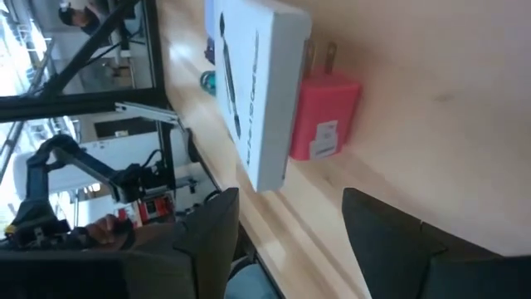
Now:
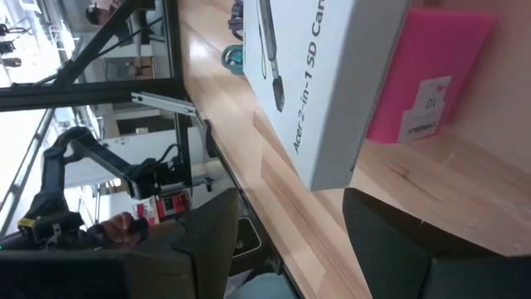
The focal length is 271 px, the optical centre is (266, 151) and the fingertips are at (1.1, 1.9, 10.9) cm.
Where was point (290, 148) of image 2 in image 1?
[245, 163]
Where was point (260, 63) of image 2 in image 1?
[226, 101]
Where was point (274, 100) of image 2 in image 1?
[235, 129]
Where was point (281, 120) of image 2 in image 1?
[239, 145]
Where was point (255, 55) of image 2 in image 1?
[223, 94]
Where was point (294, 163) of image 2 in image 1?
[248, 173]
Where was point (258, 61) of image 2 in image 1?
[225, 99]
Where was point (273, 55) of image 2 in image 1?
[233, 99]
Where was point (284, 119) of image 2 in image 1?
[240, 144]
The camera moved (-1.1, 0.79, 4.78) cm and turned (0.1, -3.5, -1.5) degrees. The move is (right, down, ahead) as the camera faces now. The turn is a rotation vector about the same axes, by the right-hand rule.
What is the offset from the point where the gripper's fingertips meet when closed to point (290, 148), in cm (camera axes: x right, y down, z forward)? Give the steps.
In image 1: (245, 163)
Lens distortion: small
With the camera's turn undone = (245, 163) rotated by (-0.1, 3.5, 1.5) degrees = (261, 163)
Parallax in x = 261 − 290 = -29 px
Pixels from centre = 261 − 266 = -5 px
Depth = (focal length × move right − pixels from centre × move ahead) ÷ parallax = (271 × (-1.1) − (-5) × 4.78) ÷ (-29) = (-298.1 − (-23.9)) ÷ (-29) = -274.2 ÷ (-29) = 9.5 cm
Right of the camera = (x − centre x) × depth ÷ focal length = (290 − 266) × 9.5 ÷ 271 = 0.8 cm
Down from the camera = (y − centre y) × depth ÷ focal length = (148 − 151) × 9.5 ÷ 271 = -0.1 cm
Offset = (right, down, depth) − fingertips = (0.8, -0.1, 9.5) − (1.1, 1.9, 10.9) = (-0.3, -2.0, -1.4) cm
Would the fingertips close on that exact spot? no
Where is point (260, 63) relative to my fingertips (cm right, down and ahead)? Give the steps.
In image 1: (226, 101)
Lens distortion: small
With the camera's turn undone = (226, 101) rotated by (-0.1, 3.5, 1.5) degrees = (244, 101)
Parallax in y = 101 − 63 = 38 px
Pixels from centre = 101 − 151 = -50 px
Depth = (focal length × move down − pixels from centre × move ahead) ÷ parallax = (271 × 0.79 − (-50) × 4.78) ÷ 38 = (214.09 − (-239)) ÷ 38 = 453.09 ÷ 38 = 11.9 cm
Right of the camera = (x − centre x) × depth ÷ focal length = (260 − 266) × 11.9 ÷ 271 = -0.3 cm
Down from the camera = (y − centre y) × depth ÷ focal length = (63 − 151) × 11.9 ÷ 271 = -3.9 cm
Offset = (right, down, depth) − fingertips = (-0.3, -3.9, 11.9) − (1.1, 1.9, 10.9) = (-1.4, -5.8, 1.0) cm
Would the fingertips close on that exact spot? no
